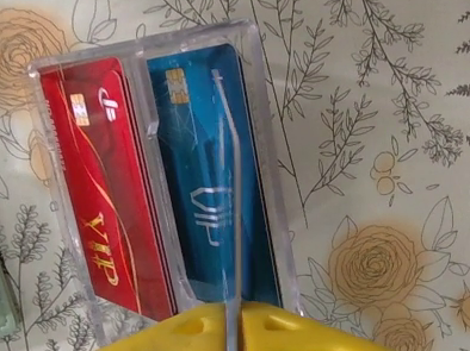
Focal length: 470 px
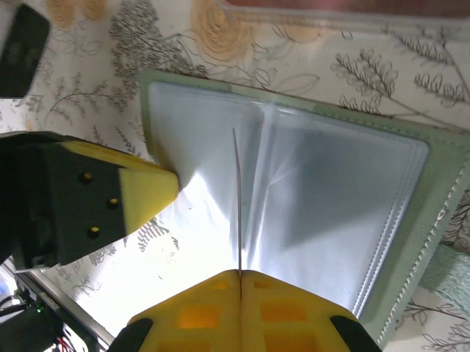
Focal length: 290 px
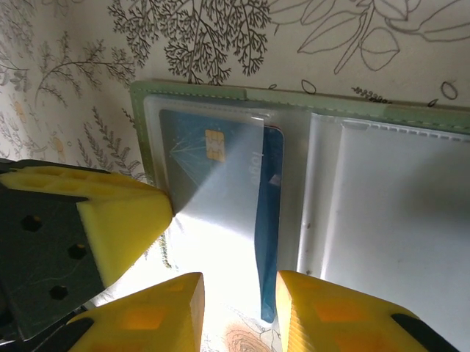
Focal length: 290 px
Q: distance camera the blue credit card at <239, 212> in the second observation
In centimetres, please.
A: about 15 centimeters
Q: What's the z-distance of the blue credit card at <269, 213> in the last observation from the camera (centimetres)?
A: about 10 centimeters
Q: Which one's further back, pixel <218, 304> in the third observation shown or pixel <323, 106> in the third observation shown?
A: pixel <218, 304> in the third observation shown
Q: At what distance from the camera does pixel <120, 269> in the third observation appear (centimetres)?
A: about 11 centimeters
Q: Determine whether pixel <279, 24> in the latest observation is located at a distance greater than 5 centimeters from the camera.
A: yes
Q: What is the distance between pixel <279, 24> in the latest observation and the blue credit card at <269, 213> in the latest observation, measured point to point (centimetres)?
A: about 6 centimeters
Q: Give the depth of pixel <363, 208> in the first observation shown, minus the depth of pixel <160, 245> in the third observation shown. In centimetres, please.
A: 4 centimeters
